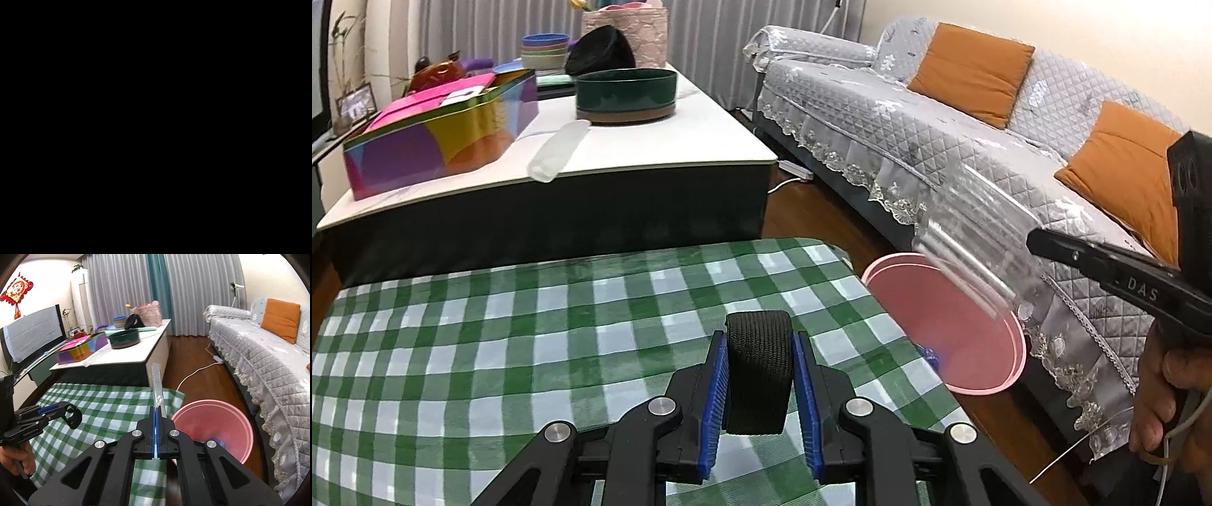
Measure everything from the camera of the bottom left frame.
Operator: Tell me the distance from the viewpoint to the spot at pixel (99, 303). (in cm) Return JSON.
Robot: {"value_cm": 185.2}
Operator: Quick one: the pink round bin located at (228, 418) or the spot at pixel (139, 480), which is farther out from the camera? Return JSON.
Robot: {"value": "pink round bin located at (228, 418)"}
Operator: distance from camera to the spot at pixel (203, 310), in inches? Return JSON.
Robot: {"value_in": 66.1}
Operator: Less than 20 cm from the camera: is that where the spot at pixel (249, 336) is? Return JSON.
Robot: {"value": false}
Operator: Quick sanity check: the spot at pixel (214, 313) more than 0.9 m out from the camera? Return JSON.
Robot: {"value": true}
